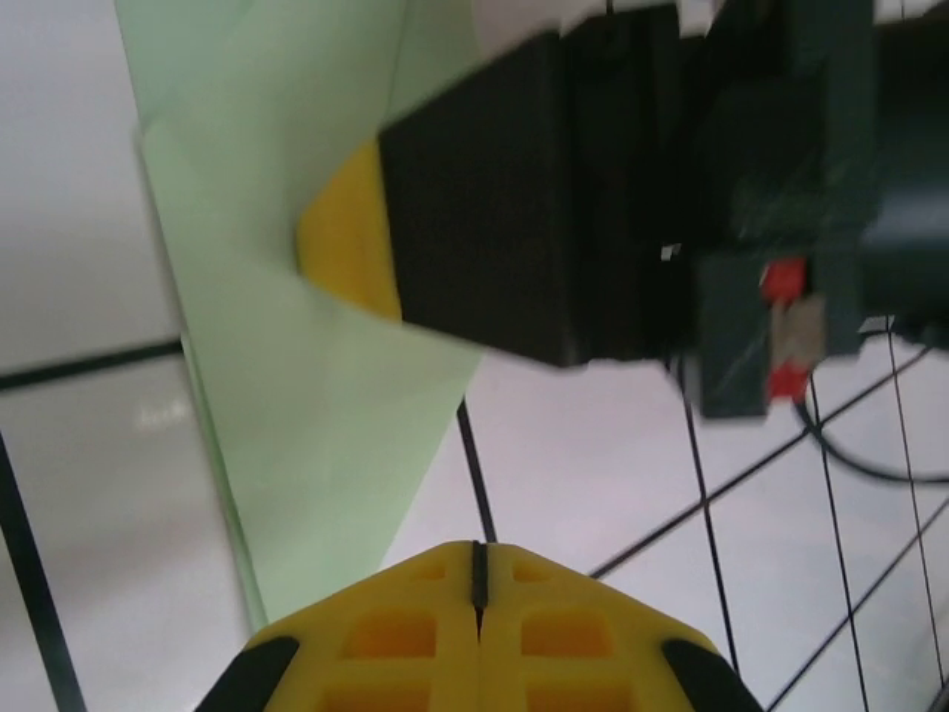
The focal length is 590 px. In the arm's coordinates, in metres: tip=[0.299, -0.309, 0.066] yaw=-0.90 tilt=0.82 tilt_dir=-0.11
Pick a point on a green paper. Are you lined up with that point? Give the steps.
Green paper: pixel (331, 401)
Where the gripper would land if lowered vertically: (332, 518)
Offset right in the image ≈ -0.001 m
Offset up in the image ≈ 0.028 m
Image right, in the arm's axes = (cos(yaw), sin(yaw)) = (cos(-0.90), sin(-0.90)) = (0.622, -0.783)
Image up, in the arm's axes = (-sin(yaw), cos(yaw)) = (0.783, 0.622)
Move = offset right × image right + offset up × image up = -0.001 × (0.622, -0.783) + 0.028 × (0.783, 0.622) = (0.021, 0.018) m
Target = tip + move = (0.299, -0.309) + (0.021, 0.018) = (0.320, -0.291) m
Distance to move = √(0.021² + 0.018²) = 0.028 m
Lined up (within 0.02 m)? 0.028 ≥ 0.02, so no
